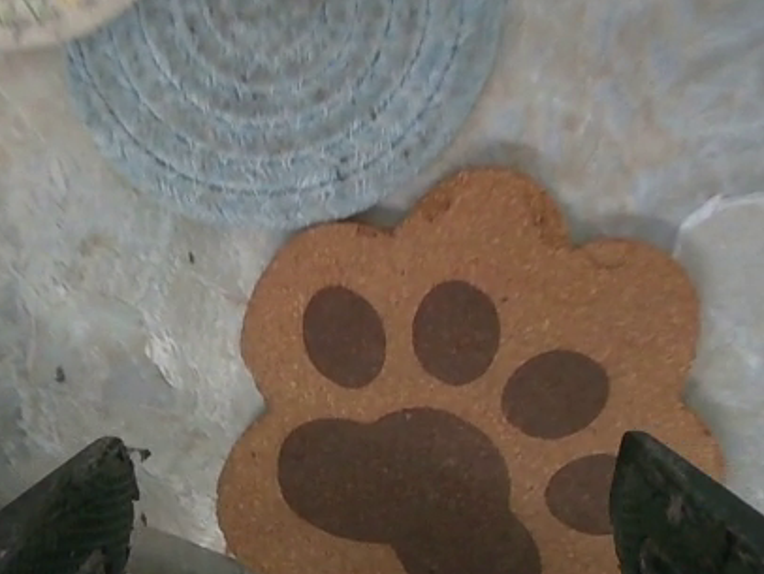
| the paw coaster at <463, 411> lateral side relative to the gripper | right |
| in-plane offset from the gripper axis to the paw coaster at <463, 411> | right by 0.02 m; down by 0.05 m |
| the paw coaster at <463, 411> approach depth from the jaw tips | 0.06 m |
